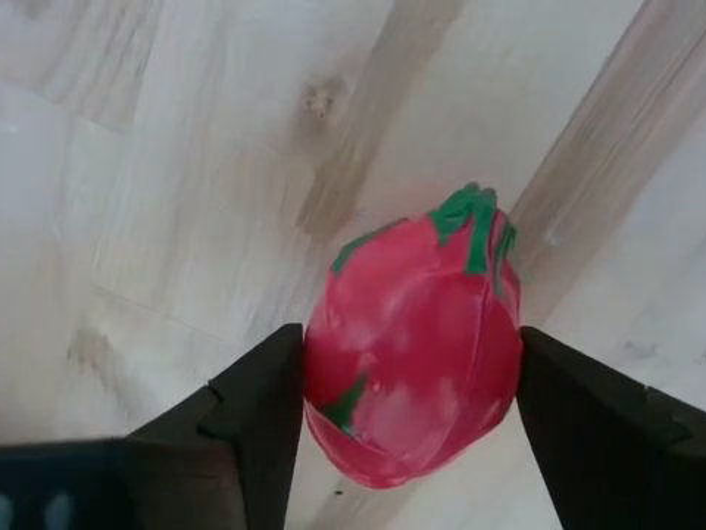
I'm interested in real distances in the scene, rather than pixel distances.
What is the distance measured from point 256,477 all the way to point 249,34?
0.093 metres

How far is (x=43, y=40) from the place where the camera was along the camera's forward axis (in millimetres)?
115

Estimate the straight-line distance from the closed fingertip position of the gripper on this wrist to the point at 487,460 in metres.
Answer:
0.069

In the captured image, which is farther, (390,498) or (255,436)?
(390,498)

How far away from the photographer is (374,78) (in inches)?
4.34

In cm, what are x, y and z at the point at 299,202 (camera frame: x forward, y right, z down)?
(12.4, -1.4, -1.6)

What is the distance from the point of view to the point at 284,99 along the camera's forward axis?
0.114 m

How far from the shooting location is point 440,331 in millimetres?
87

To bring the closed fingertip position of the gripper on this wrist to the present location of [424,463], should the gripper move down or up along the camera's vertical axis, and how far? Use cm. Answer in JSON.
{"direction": "down", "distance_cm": 1.8}

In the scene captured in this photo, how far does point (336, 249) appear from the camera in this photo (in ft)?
0.421

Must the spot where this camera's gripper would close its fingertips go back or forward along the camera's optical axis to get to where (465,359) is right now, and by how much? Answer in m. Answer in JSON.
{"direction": "back", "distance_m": 0.021}

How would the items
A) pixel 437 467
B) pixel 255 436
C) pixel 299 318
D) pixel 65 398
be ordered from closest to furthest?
1. pixel 255 436
2. pixel 437 467
3. pixel 299 318
4. pixel 65 398

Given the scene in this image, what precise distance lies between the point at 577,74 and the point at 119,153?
113mm

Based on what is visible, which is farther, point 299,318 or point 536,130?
point 299,318

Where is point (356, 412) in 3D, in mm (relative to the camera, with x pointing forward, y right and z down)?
(90, 1, 28)

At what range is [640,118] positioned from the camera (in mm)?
107

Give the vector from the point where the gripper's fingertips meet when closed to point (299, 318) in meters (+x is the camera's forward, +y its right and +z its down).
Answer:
(0.029, -0.031, -0.005)

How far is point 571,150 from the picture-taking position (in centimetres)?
11.2

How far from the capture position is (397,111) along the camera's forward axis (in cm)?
11.3

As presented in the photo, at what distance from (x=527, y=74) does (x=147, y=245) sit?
0.107 meters

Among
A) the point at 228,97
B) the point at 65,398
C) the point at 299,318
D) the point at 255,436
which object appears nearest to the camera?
the point at 255,436

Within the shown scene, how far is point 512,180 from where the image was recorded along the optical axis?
11.6 centimetres

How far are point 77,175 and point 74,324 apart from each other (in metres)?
0.047

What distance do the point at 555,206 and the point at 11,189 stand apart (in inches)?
5.63

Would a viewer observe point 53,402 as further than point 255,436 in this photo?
Yes

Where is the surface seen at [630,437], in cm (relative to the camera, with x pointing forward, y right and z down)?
(6.3, 3.8, 2.4)
